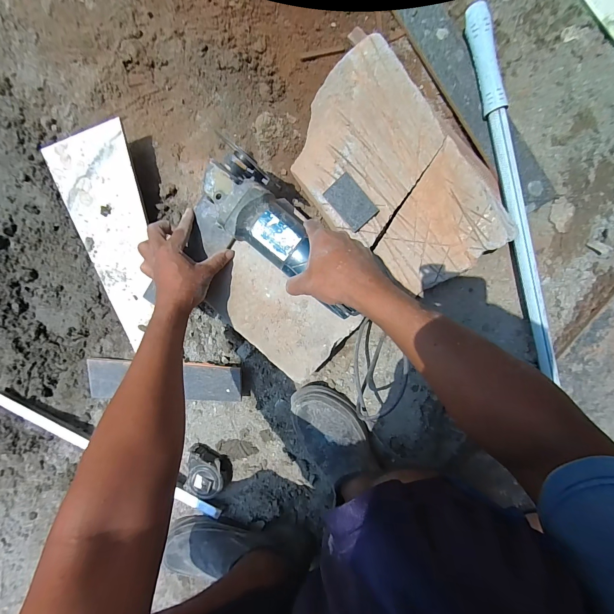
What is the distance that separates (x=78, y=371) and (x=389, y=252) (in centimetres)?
60.9

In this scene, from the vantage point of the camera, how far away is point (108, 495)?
0.25 metres

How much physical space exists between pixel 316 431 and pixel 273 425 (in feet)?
0.32

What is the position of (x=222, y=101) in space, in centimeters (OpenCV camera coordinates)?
(-14.2, -34.6, 52.0)

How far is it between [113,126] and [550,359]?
0.75 meters

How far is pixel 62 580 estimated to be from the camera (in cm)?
21.1

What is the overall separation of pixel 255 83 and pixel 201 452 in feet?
2.10

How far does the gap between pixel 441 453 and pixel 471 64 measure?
63.0 cm

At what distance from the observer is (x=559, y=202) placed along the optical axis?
47.4 cm

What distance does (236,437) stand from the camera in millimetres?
570

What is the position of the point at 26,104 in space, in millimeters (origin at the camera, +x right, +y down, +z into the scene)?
(-481, -348, 532)

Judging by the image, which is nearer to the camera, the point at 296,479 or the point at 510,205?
the point at 510,205

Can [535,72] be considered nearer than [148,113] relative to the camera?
Yes

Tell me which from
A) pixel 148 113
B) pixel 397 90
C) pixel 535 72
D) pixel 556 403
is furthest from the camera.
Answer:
pixel 148 113

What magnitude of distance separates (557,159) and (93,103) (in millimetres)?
762

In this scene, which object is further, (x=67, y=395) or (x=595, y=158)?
(x=67, y=395)

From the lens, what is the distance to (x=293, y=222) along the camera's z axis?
385mm

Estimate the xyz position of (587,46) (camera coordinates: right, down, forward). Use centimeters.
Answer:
(40.9, -38.1, 45.2)

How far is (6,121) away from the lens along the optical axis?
539 millimetres

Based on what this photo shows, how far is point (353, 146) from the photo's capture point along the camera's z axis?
17.09 inches

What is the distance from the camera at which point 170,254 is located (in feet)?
1.30

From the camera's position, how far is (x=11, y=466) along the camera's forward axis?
61.6cm

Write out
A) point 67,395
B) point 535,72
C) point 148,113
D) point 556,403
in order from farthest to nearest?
point 67,395 → point 148,113 → point 535,72 → point 556,403
